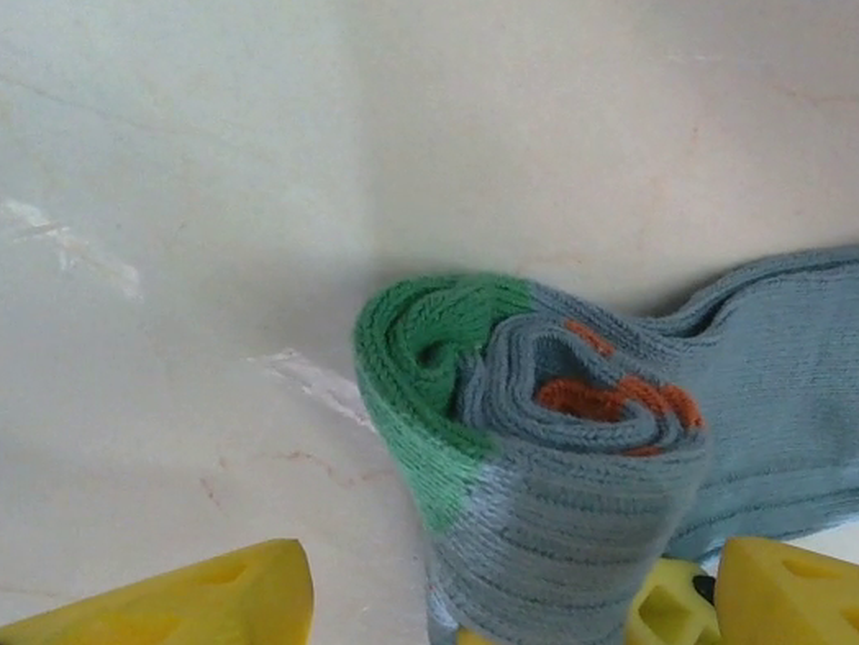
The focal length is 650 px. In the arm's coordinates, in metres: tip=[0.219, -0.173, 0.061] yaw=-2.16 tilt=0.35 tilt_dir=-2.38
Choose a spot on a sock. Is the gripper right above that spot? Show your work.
Sock: pixel (572, 440)
Going straight down, the gripper lands at: (484, 508)
Offset right in the picture ≈ 0.017 m
Offset up in the picture ≈ 0.007 m
Picture right, in the arm's axes = (cos(yaw), sin(yaw)) = (cos(-2.16), sin(-2.16)) = (-0.556, -0.831)
Picture up, in the arm's axes = (-sin(yaw), cos(yaw)) = (0.831, -0.556)
Move = offset right × picture right + offset up × picture up = 0.017 × (-0.556, -0.831) + 0.007 × (0.831, -0.556) = (-0.004, -0.018) m
New position = tip + move = (0.219, -0.173) + (-0.004, -0.018) = (0.215, -0.191) m
Distance to move = √((-0.004)² + (-0.018)²) = 0.018 m
Lined up (within 0.02 m)? 0.018 < 0.02, so yes
